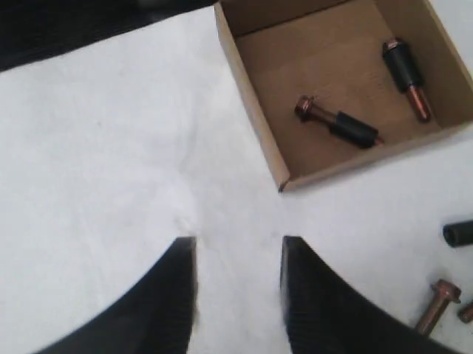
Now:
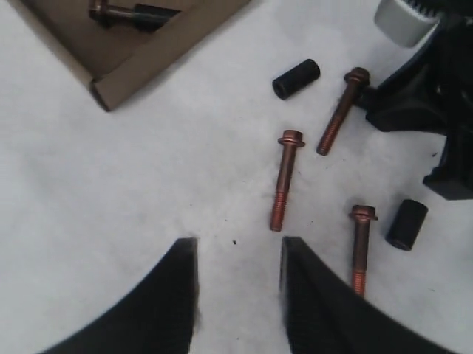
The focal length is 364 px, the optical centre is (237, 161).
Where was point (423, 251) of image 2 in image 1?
out of view
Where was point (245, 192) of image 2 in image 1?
hidden
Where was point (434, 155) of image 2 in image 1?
out of view
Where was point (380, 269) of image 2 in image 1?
out of view
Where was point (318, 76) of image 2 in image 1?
out of view
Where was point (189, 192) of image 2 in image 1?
hidden
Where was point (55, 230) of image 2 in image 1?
hidden
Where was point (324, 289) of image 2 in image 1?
on the gripper
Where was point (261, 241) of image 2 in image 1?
out of view
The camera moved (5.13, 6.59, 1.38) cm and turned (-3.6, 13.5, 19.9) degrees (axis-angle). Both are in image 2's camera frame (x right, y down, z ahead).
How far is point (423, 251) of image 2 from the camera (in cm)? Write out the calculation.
Same point in image 1: out of view, so can't triangulate
Estimated depth ≈ 28.8 cm
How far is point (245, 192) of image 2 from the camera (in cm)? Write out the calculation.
Same point in image 1: hidden, so can't triangulate
Estimated depth ≈ 28.3 cm
